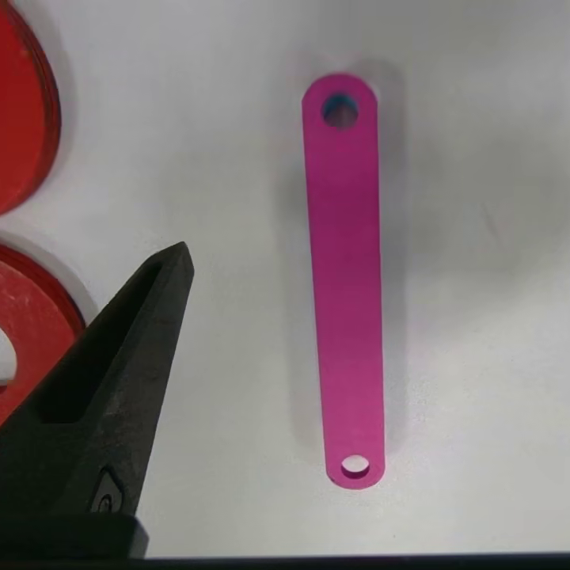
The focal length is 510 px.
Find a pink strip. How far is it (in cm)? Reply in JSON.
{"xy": [342, 149], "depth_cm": 13.8}
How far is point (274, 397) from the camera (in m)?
0.17
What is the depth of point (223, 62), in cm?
14.0
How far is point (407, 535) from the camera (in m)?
0.19
